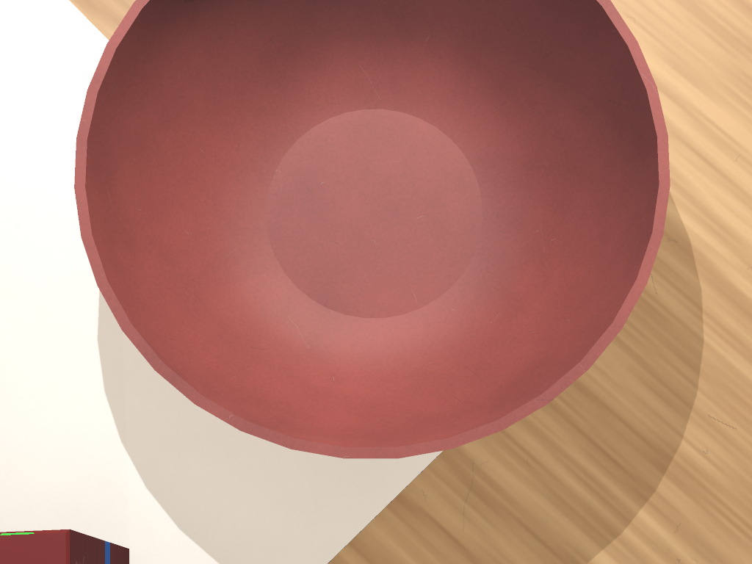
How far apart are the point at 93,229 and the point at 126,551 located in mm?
97

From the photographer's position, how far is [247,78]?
0.477 meters

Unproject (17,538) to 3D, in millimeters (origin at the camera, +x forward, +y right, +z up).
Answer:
(376, -85, -61)

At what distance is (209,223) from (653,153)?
0.134m

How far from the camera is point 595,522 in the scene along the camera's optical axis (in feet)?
1.518

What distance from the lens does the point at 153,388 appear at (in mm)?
472

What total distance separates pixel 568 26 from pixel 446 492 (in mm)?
141

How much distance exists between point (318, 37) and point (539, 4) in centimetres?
6.9

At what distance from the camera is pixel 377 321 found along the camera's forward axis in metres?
0.471

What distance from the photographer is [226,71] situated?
472mm

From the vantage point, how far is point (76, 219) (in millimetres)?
483

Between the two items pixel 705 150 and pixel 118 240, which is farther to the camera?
pixel 705 150

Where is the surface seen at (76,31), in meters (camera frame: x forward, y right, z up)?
(0.497, -0.095, 0.079)

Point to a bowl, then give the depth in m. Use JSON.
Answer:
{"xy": [371, 208], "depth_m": 0.479}

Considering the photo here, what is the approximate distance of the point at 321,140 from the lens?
484mm

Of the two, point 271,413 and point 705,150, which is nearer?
point 271,413

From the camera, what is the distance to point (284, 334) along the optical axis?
1.529ft
